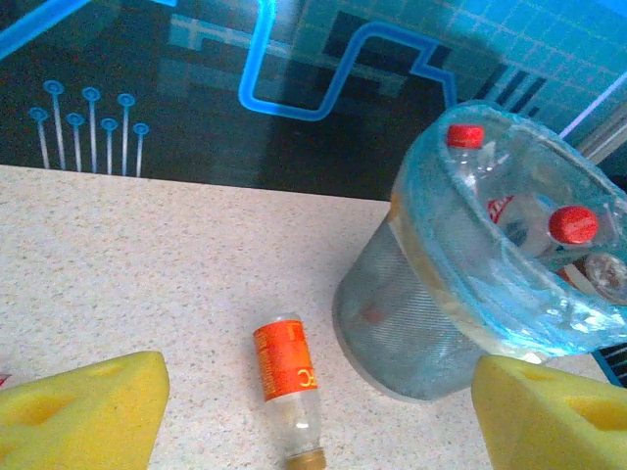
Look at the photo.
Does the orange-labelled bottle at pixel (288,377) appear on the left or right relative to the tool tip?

left

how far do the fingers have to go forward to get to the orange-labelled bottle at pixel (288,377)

about 21.2 centimetres

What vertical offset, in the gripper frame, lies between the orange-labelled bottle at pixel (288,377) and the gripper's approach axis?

down by 23.3 centimetres

